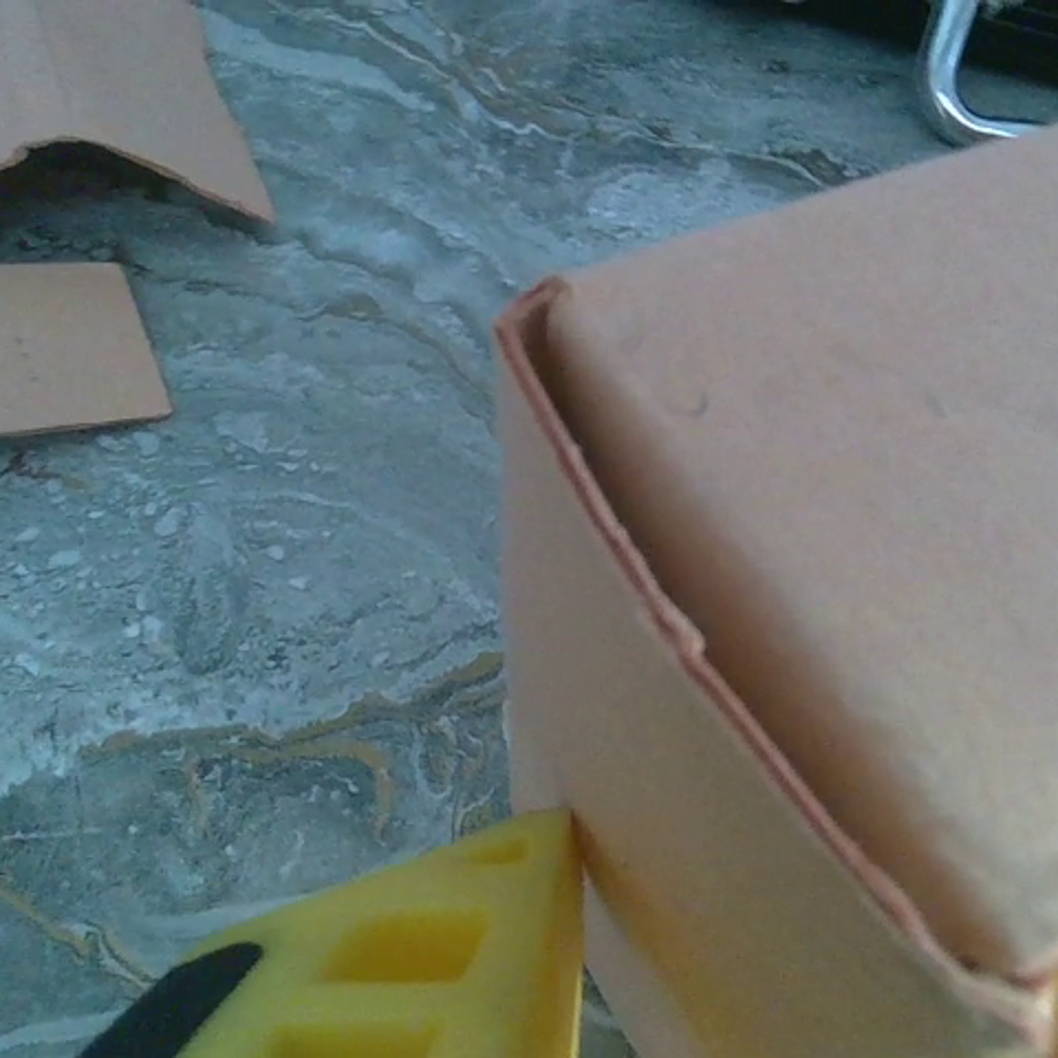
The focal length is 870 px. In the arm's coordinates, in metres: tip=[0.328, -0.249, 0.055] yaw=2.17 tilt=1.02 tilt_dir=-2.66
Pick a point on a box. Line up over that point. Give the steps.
Box: pixel (935, 508)
Spot straight below the gripper: (670, 855)
Error right in the image ~ 0.011 m
Error up in the image ~ 0.016 m
Image right, in the arm's axes = (cos(yaw), sin(yaw)) = (cos(2.17), sin(2.17)) = (-0.564, 0.826)
Image up, in the arm's axes = (-sin(yaw), cos(yaw)) = (-0.826, -0.564)
Move = error right * image right + error up * image up = 0.011 * (-0.564, 0.826) + 0.016 * (-0.826, -0.564) = (-0.019, 0.000) m
Goal = tip + move = (0.328, -0.249) + (-0.019, 0.000) = (0.309, -0.249) m
Distance to move = sqrt((-0.019)**2 + 0.000**2) = 0.019 m
Lined up to begin with (within 0.02 m)? 0.019 < 0.02, so yes
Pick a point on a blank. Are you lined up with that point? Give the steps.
Blank: pixel (73, 89)
Spot straight below the gripper: (670, 855)
Error right in the image ~ -0.104 m
Error up in the image ~ 0.123 m
Image right, in the arm's axes = (cos(yaw), sin(yaw)) = (cos(2.17), sin(2.17)) = (-0.564, 0.826)
Image up, in the arm's axes = (-sin(yaw), cos(yaw)) = (-0.826, -0.564)
Move = error right * image right + error up * image up = -0.104 * (-0.564, 0.826) + 0.123 * (-0.826, -0.564) = (-0.043, -0.155) m
Goal = tip + move = (0.328, -0.249) + (-0.043, -0.155) = (0.285, -0.404) m
Distance to move = sqrt((-0.043)**2 + (-0.155)**2) = 0.161 m
Lined up (within 0.02 m)? 0.161 >= 0.02, so no
